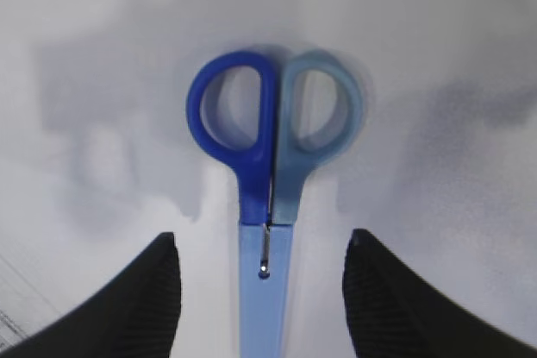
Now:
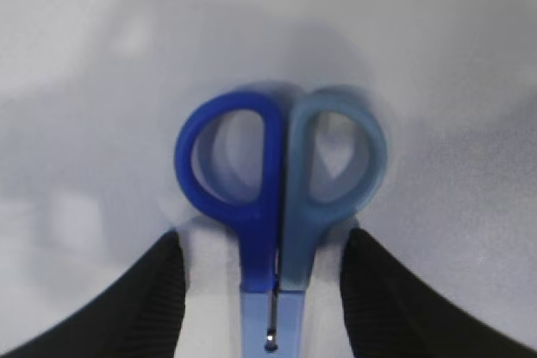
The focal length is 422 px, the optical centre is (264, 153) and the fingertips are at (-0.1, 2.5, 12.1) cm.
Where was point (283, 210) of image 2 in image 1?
[275, 155]
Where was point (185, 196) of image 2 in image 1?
[195, 139]
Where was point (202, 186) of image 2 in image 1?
[210, 134]
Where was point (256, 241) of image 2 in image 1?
[253, 180]
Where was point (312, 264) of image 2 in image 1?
[300, 202]
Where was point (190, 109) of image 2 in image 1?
[199, 66]
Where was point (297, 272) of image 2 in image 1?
[287, 208]
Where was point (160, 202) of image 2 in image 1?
[174, 147]
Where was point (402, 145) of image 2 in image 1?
[376, 102]
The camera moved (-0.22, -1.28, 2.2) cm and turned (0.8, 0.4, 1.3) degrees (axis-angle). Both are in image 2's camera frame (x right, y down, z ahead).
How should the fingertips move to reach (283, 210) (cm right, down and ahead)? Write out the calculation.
Match in image 1: (275, 155)
Lens distortion: small
With the camera's turn undone = (275, 155) rotated by (-0.8, -0.4, -1.3) degrees = (272, 161)
Shift in y = 161 - 210 = -49 px
Pixels from centre = 161 - 153 = 8 px
Depth = (focal length × move down - pixels from centre × move ahead) / shift = (422 × (-1.28) - 8 × 2.2) / (-49) = (-540.16 - 17.6) / (-49) = -557.76 / (-49) = 11.4 cm
Right of the camera = (x - centre x) × depth / focal length = (283 - 264) × 11.4 / 422 = 0.5 cm
Down from the camera = (y - centre y) × depth / focal length = (210 - 153) × 11.4 / 422 = 1.5 cm
Offset = (right, down, depth) - fingertips = (0.5, 1.5, 11.4) - (-0.1, 2.5, 12.1) = (0.6, -1.0, -0.7) cm
Between the fingers? maybe
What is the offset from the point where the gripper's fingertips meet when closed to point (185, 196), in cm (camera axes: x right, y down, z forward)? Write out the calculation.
Match in image 1: (195, 139)
Lens distortion: small
With the camera's turn undone = (195, 139) rotated by (-0.8, -0.4, -1.3) degrees = (192, 146)
Shift in y = 146 - 196 = -50 px
Pixels from centre = 146 - 153 = -7 px
Depth = (focal length × move down - pixels from centre × move ahead) / shift = (422 × (-1.28) - (-7) × 2.2) / (-50) = (-540.16 - (-15.4)) / (-50) = -524.76 / (-50) = 10.5 cm
Right of the camera = (x - centre x) × depth / focal length = (185 - 264) × 10.5 / 422 = -2.0 cm
Down from the camera = (y - centre y) × depth / focal length = (196 - 153) × 10.5 / 422 = 1.1 cm
Offset = (right, down, depth) - fingertips = (-2.0, 1.1, 10.5) - (-0.1, 2.5, 12.1) = (-1.9, -1.4, -1.6) cm
Between the fingers? no
